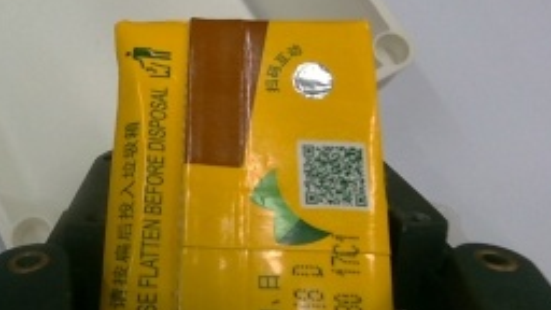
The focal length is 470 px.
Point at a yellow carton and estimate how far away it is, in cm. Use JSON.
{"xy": [261, 302], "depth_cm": 6.9}
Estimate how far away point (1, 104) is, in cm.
27.6
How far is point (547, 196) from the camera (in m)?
0.276
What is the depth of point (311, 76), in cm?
8.0
